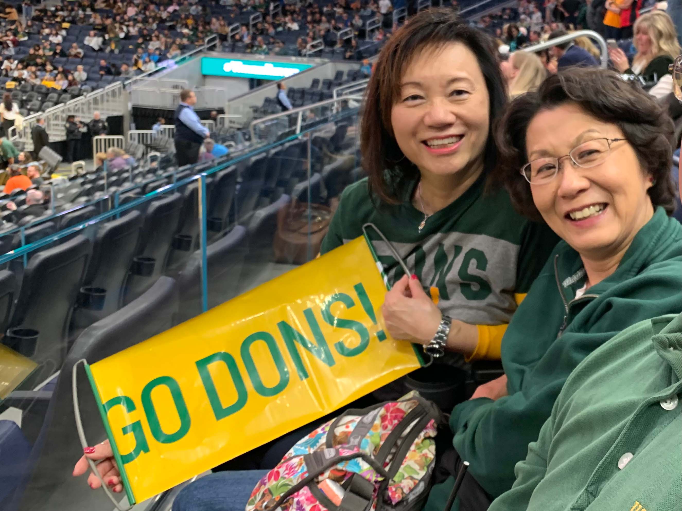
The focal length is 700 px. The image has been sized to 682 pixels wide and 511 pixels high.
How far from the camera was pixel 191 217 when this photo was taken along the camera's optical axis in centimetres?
274

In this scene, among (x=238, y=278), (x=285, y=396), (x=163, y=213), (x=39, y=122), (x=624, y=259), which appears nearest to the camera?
(x=624, y=259)

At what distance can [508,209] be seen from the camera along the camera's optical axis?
57.9 inches

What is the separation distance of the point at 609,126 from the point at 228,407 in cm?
97

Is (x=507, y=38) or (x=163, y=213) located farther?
(x=507, y=38)

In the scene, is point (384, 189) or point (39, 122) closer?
point (384, 189)

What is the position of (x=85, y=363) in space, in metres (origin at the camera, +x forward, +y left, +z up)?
(1.50, 0.54, -0.23)

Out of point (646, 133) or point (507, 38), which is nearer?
point (646, 133)

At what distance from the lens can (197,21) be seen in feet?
70.3

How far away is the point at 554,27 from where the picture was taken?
1137 centimetres

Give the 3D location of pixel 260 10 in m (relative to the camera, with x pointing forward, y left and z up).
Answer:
(21.50, 2.46, 7.48)

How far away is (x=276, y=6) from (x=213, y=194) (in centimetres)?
2023

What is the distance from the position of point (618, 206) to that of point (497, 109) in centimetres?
46

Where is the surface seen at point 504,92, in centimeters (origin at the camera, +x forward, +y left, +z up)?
(153, -36, 36)

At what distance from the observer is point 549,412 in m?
1.07

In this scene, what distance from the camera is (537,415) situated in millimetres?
1086

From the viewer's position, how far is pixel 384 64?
1515mm

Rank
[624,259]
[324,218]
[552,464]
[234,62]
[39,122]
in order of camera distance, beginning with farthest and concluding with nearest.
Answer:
[234,62], [39,122], [324,218], [624,259], [552,464]

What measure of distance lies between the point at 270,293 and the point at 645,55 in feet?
11.0

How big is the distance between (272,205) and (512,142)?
2.37 metres

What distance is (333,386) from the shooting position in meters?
1.59

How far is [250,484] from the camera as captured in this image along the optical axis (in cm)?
146

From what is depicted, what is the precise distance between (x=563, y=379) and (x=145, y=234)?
6.48 feet
